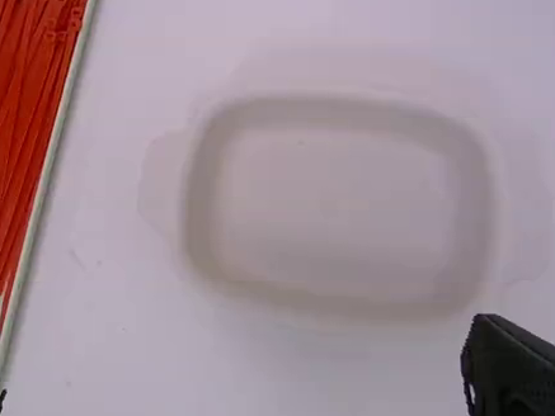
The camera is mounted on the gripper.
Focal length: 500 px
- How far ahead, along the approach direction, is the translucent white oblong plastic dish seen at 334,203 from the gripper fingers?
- 21.8 centimetres
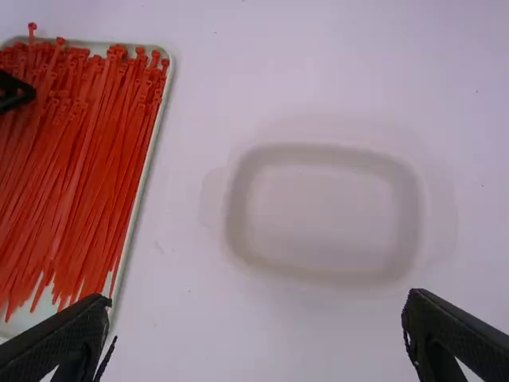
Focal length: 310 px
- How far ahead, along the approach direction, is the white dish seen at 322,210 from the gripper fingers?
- 22.1 centimetres
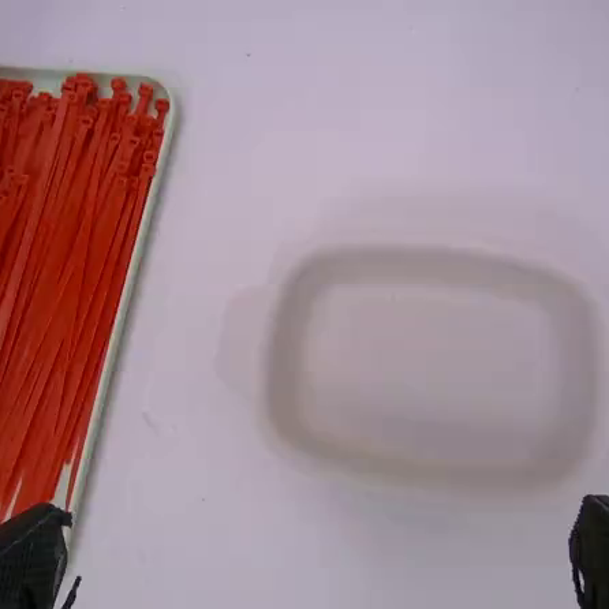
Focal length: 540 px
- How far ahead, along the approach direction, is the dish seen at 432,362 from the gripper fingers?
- 22.1 centimetres
